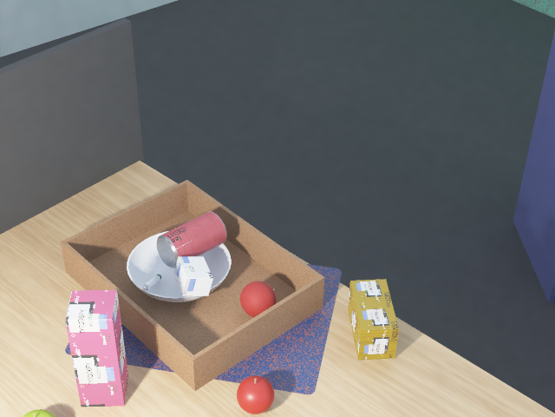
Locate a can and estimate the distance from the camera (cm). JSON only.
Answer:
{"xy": [192, 238], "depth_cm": 165.2}

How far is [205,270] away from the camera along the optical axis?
5.279 feet

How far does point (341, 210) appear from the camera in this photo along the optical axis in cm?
306.4

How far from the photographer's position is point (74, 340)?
1381 millimetres

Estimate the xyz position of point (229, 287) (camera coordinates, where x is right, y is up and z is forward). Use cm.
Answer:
(-9.1, -15.0, 170.2)

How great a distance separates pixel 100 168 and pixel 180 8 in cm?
249.6

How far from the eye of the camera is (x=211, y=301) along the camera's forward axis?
1671 millimetres

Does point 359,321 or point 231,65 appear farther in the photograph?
point 231,65

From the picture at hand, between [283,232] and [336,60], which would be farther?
[336,60]

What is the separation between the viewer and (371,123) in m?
3.502

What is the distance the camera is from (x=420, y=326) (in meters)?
2.632

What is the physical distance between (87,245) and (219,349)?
39.3 cm

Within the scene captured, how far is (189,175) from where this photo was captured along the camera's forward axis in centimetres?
321.3

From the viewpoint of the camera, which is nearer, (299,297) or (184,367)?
(184,367)

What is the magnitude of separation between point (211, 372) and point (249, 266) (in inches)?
11.61

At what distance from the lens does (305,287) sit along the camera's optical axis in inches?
63.00

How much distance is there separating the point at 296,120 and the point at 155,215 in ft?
5.760

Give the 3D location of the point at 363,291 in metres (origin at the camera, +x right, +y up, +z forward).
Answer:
(0.153, -0.146, 1.595)
